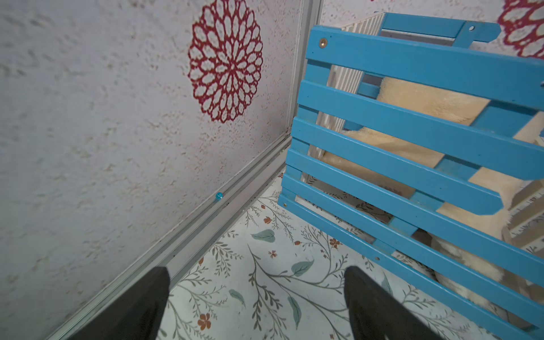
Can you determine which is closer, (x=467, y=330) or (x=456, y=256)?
(x=467, y=330)

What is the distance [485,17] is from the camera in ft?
1.01

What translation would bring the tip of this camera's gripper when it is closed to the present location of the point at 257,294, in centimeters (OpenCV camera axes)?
(-0.3, 7.9, 11.3)

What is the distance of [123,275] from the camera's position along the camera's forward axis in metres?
0.26

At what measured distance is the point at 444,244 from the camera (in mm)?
185

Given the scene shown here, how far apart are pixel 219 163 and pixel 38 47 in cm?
25.7

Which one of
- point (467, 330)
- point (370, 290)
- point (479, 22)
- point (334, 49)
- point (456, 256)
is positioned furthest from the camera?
point (479, 22)

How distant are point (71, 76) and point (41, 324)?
0.25 meters

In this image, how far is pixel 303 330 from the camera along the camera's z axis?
187 mm

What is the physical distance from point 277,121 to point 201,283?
0.40 meters

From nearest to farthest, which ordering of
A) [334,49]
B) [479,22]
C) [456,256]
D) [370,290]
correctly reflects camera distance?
[370,290] → [334,49] → [456,256] → [479,22]

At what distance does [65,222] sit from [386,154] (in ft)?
1.06

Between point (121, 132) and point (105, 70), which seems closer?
point (105, 70)

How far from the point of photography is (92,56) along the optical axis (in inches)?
6.76

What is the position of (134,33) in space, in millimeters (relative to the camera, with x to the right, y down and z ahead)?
(-126, -127, 190)

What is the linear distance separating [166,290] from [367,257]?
230mm

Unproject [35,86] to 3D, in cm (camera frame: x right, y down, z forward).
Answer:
(-17.8, -6.1, 15.0)

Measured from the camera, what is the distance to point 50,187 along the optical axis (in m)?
0.18

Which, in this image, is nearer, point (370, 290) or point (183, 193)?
point (370, 290)

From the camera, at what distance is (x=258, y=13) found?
1.056ft

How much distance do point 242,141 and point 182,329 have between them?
307mm

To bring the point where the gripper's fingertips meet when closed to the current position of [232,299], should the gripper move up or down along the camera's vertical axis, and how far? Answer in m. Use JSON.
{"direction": "down", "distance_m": 0.081}

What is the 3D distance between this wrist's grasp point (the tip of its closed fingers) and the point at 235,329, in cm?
13.5

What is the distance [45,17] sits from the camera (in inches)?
5.62

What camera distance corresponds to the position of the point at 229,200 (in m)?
0.33

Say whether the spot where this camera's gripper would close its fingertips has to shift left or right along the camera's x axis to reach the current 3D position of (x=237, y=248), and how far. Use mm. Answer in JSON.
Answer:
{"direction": "left", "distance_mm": 30}

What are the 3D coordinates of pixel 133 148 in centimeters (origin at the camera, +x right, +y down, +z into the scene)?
(-15.3, -2.3, 23.0)
